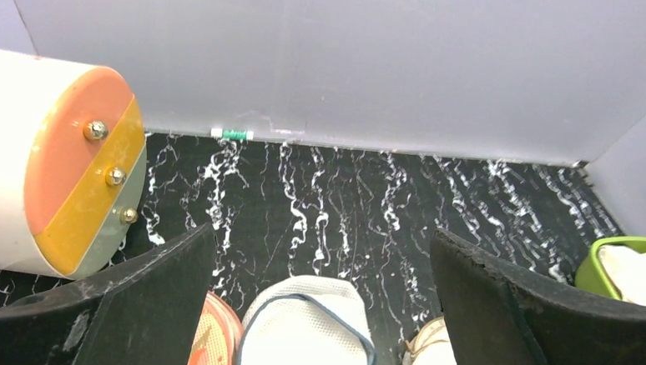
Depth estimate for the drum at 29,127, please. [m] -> The drum at 29,127 sits 0.306 m from the camera.
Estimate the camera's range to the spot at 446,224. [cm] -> The depth of the spot at 446,224 is 66.6 cm.
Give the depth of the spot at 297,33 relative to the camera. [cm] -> From where the picture was taken, the spot at 297,33 is about 59.3 cm away.
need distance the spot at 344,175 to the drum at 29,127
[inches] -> The estimated distance from the drum at 29,127 to the spot at 344,175 is 19.2 in.
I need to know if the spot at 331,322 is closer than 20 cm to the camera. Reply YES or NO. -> NO
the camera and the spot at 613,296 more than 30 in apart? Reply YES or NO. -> NO
